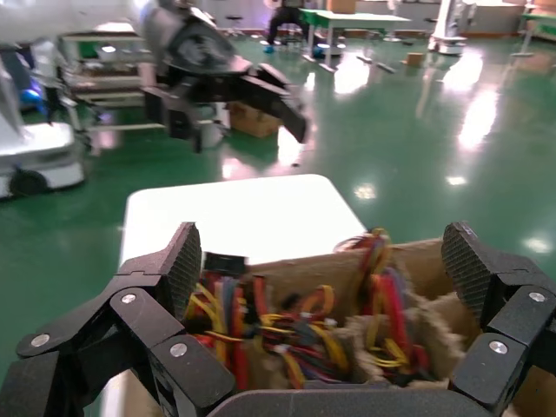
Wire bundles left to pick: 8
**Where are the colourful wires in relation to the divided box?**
Inside its compartments

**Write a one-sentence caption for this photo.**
A black robot gripper reaches over a box of colourful wires in a workspace with a shiny green floor.

**how far away is the spot at (340, 272) from the camera in this shot
Answer in m. Leave out the unit.**
0.46

**The white table @ (228, 208) from the spot at (360, 174), distance? Answer in m. Leave out the unit.**
1.75

**What distance separates the spot at (445, 186) from the camera? Answer in m. Leave out the unit.**
2.50

**Depth check: which is nearer the camera, the spot at (441, 328) or the white table @ (228, 208)?**
spot at (441, 328)

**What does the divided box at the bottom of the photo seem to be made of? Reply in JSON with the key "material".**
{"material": "cardboard"}

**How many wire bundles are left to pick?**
8 wire bundles

